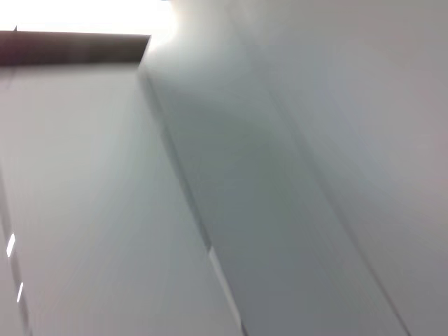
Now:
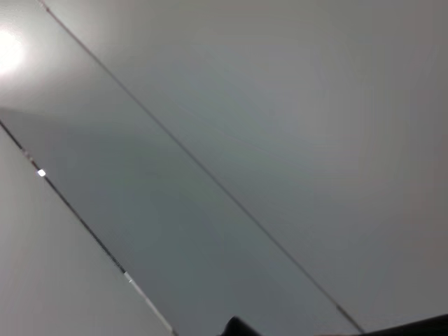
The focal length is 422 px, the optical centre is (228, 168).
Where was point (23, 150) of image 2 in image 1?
[162, 113]
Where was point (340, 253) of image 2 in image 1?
[430, 283]
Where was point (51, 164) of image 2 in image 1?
[182, 131]
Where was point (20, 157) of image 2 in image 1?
[157, 118]
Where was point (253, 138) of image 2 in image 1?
[382, 159]
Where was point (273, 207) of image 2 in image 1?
[378, 224]
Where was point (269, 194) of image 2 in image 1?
[379, 212]
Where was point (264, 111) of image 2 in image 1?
[401, 138]
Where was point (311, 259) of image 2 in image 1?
[399, 281]
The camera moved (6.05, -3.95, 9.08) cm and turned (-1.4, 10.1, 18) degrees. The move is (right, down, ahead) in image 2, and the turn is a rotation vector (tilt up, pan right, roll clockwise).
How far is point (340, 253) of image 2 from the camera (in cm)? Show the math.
Match in image 1: (430, 283)
Lens distortion: small
Corrected for the turn = (430, 283) rotated by (1.4, -10.1, -18) degrees = (367, 213)
Shift in y = 213 - 253 = -40 px
Pixels from centre = 213 - 168 = 45 px
Depth = (focal length · move down - pixels from centre · move ahead) / shift = (422 · (-3.95) - 45 · 9.08) / (-40) = (-1666.9 - 408.6) / (-40) = -2075.5 / (-40) = 51.9 cm
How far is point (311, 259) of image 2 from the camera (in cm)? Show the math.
Match in image 1: (399, 281)
Lens distortion: small
Corrected for the turn = (399, 281) rotated by (1.4, -10.1, -18) degrees = (341, 221)
Shift in y = 221 - 259 = -38 px
Pixels from centre = 221 - 168 = 53 px
Depth = (focal length · move down - pixels from centre · move ahead) / shift = (422 · (-3.95) - 53 · 9.08) / (-38) = (-1666.9 - 481.24) / (-38) = -2148.14 / (-38) = 56.5 cm
